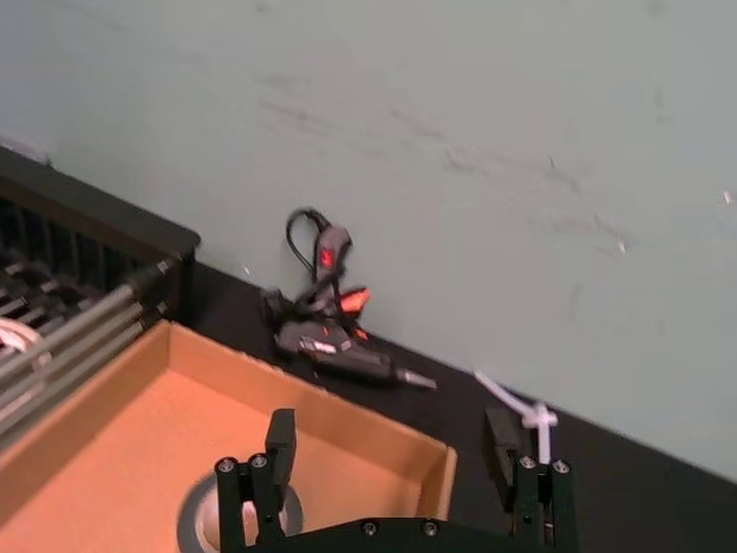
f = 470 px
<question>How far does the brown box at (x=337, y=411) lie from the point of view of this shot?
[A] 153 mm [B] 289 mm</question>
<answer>B</answer>
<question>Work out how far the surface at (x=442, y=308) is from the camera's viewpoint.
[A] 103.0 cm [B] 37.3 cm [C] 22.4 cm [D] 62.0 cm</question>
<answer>B</answer>
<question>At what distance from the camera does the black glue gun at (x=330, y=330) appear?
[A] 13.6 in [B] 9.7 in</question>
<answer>A</answer>
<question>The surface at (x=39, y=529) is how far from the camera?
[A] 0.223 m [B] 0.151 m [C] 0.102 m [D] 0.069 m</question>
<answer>A</answer>
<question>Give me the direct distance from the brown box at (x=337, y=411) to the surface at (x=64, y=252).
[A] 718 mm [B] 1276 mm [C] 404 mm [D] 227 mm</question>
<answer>D</answer>
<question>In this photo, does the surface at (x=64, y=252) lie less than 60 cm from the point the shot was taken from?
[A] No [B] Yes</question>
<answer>B</answer>
